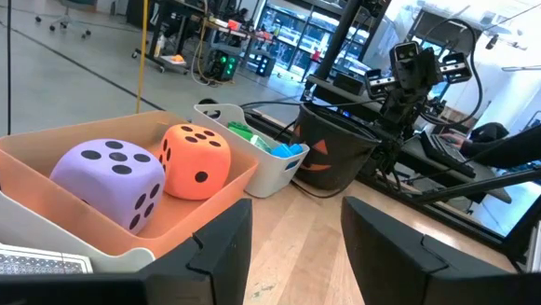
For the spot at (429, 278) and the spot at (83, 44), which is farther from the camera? the spot at (83, 44)
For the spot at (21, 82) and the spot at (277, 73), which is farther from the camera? the spot at (277, 73)
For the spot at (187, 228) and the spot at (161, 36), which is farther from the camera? the spot at (161, 36)
